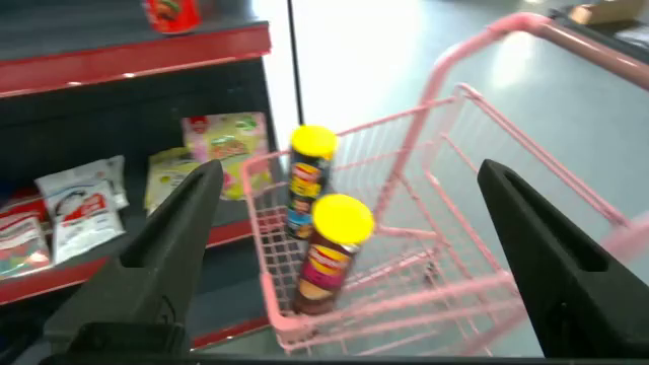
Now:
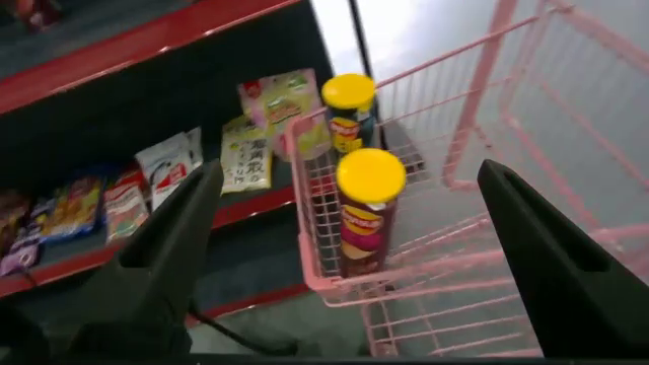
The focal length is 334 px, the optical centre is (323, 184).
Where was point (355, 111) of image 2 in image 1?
[318, 158]
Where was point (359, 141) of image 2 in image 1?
[317, 187]
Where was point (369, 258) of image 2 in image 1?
[328, 297]
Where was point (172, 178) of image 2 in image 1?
[87, 210]
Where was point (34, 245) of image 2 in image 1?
out of view
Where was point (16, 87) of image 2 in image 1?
out of view
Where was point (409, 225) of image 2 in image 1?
hidden
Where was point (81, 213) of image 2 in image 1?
out of view
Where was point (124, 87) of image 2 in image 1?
[36, 102]
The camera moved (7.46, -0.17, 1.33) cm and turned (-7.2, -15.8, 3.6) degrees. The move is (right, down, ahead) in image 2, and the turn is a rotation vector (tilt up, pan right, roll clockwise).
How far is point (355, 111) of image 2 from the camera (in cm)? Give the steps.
Same point in image 1: (318, 158)
Lens distortion: small
With the camera's turn undone = (318, 158) rotated by (7.2, 15.8, -3.6) degrees = (410, 111)
Shift in x = 410 - 355 = 55 px
Pixels from centre = 410 - 323 = 87 px
Depth = (focal length * move right - pixels from centre * move ahead) / shift = (334 * 7.46 - 87 * 1.33) / 55 = (2491.64 - 115.71) / 55 = 2375.93 / 55 = 43.2 cm
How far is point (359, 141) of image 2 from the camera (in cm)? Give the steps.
Same point in image 1: (317, 187)
Lens distortion: small
With the camera's turn undone = (317, 187) rotated by (7.2, 15.8, -3.6) degrees = (410, 141)
Shift in x = 410 - 359 = 51 px
Pixels from centre = 410 - 323 = 87 px
Depth = (focal length * move right - pixels from centre * move ahead) / shift = (334 * 7.46 - 87 * 1.33) / 51 = (2491.64 - 115.71) / 51 = 2375.93 / 51 = 46.6 cm
